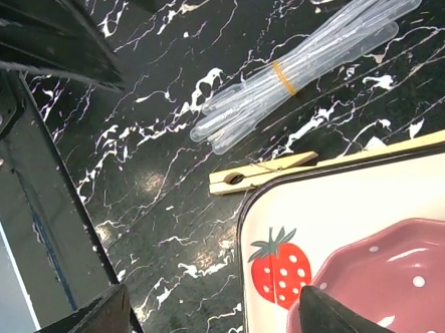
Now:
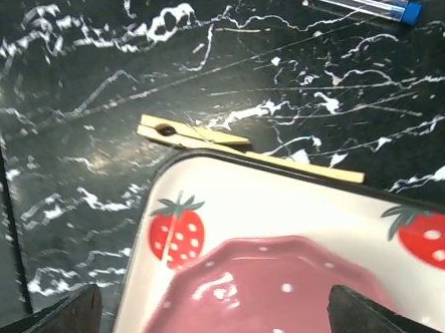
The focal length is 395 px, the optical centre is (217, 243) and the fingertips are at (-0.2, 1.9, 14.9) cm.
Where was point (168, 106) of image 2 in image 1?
[230, 159]
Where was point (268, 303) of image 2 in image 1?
[405, 305]
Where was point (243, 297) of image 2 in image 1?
[373, 308]
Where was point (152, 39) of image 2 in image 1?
[196, 110]
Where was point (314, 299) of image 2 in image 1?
out of view
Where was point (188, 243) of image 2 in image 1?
[295, 275]
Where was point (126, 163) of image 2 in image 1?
[210, 225]
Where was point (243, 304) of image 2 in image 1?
[377, 315]
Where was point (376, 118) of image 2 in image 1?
[439, 71]
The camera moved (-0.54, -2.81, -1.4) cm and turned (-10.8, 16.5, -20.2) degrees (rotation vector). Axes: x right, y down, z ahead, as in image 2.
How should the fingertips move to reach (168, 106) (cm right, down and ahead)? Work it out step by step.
Same point in image 1: (230, 159)
Lens distortion: small
Without the rotation = (230, 159) rotated by (10.8, -16.5, 20.2) degrees = (159, 65)
Shift in y = 65 - 106 = -41 px
Pixels from centre = 65 - 243 = -178 px
Depth = (focal length * move down - pixels from centre * move ahead) / shift = (395 * (-2.81) - (-178) * (-1.4)) / (-41) = (-1109.95 - 249.2) / (-41) = -1359.15 / (-41) = 33.2 cm
Right of the camera = (x - centre x) * depth / focal length = (168 - 217) * 33.2 / 395 = -4.1 cm
Down from the camera = (y - centre y) * depth / focal length = (106 - 243) * 33.2 / 395 = -11.5 cm
From the fingertips = (right, down, depth) - fingertips = (-4.1, -11.5, 33.2) - (-0.2, 1.9, 14.9) = (-3.9, -13.4, 18.3) cm
Between the fingers? no
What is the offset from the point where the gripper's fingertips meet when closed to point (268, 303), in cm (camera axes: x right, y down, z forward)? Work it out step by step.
Same point in image 1: (405, 305)
Lens distortion: small
Without the rotation = (405, 305) rotated by (10.8, -16.5, 20.2) degrees = (262, 265)
Shift in y = 265 - 303 = -38 px
Pixels from centre = 265 - 243 = 22 px
Depth = (focal length * move down - pixels from centre * move ahead) / shift = (395 * (-2.81) - 22 * (-1.4)) / (-38) = (-1109.95 - (-30.8)) / (-38) = -1079.15 / (-38) = 28.4 cm
Right of the camera = (x - centre x) * depth / focal length = (268 - 217) * 28.4 / 395 = 3.7 cm
Down from the camera = (y - centre y) * depth / focal length = (303 - 243) * 28.4 / 395 = 4.3 cm
From the fingertips = (right, down, depth) - fingertips = (3.7, 4.3, 28.4) - (-0.2, 1.9, 14.9) = (3.9, 2.4, 13.5) cm
Between the fingers? no
